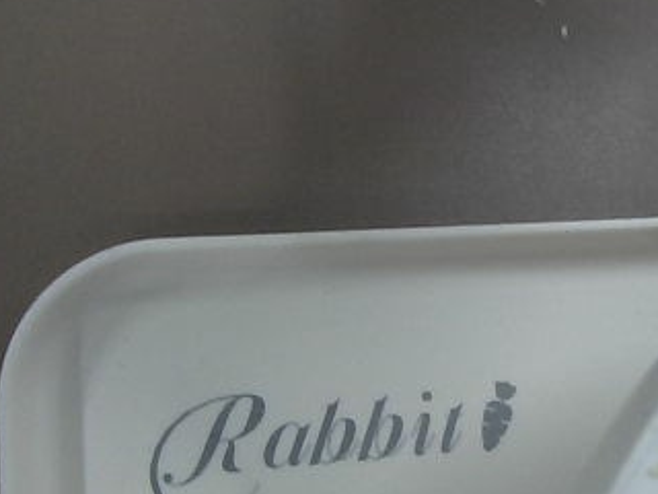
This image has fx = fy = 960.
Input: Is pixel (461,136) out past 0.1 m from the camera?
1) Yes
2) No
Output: 1) Yes
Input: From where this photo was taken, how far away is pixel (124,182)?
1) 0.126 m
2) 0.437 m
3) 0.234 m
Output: 3) 0.234 m
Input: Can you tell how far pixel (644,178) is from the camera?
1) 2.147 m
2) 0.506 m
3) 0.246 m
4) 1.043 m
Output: 3) 0.246 m
